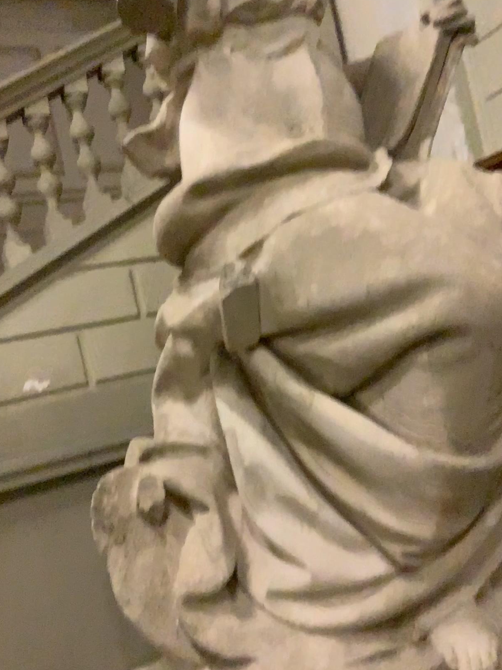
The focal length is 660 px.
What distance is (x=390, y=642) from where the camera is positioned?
1.78 m

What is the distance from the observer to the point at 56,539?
9.53 ft

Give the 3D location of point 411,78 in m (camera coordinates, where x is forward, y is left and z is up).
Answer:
(2.29, -0.55, 0.88)

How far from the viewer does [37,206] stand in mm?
3396

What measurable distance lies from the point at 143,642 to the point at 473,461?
1.73m

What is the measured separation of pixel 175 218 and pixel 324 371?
638mm

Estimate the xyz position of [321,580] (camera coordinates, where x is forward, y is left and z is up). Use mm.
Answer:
(1856, -196, -682)

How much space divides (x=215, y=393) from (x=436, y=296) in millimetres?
830

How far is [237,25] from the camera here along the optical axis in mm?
2005

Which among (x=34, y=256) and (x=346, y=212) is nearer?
(x=346, y=212)

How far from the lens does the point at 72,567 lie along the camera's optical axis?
2.91 m

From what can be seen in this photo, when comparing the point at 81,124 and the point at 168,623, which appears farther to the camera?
the point at 81,124

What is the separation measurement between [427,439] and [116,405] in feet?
6.88

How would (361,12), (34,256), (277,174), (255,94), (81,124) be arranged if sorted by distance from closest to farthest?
1. (277,174)
2. (255,94)
3. (34,256)
4. (81,124)
5. (361,12)

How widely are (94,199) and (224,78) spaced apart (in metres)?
1.66

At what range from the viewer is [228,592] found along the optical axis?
1.93 meters

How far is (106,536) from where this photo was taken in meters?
1.97

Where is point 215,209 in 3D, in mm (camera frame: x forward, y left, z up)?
(1844, 99, 350)

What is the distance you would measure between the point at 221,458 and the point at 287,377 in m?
0.38

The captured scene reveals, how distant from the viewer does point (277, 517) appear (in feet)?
6.16

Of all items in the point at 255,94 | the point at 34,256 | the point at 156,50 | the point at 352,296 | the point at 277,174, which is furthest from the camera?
the point at 34,256

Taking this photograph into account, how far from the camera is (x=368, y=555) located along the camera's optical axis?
6.06ft

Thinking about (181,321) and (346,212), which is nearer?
(346,212)
